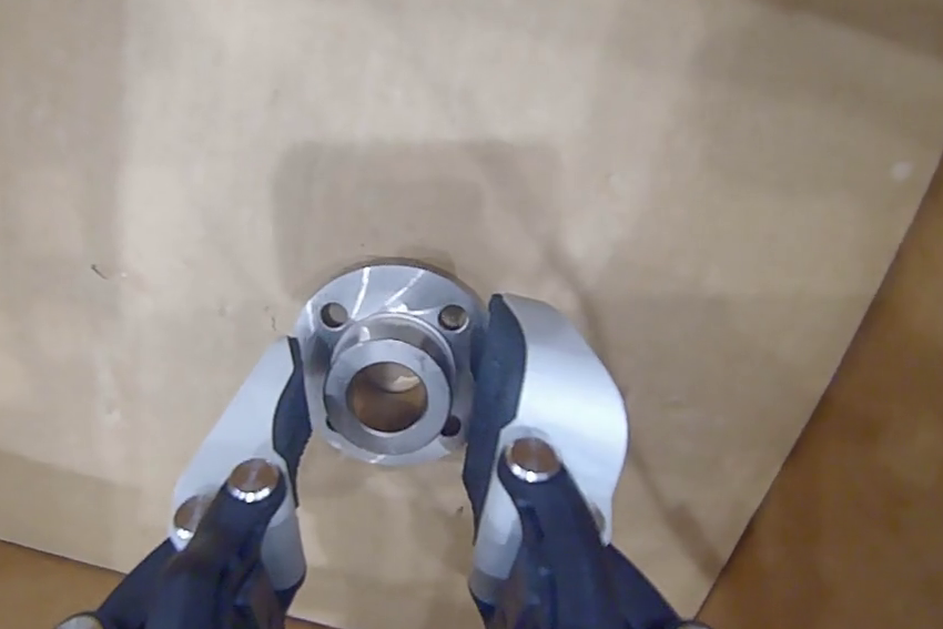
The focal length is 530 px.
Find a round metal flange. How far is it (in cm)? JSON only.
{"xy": [384, 336], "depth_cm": 12.1}
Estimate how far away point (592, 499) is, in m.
0.09
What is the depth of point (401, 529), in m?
0.16
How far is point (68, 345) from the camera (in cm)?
15.5
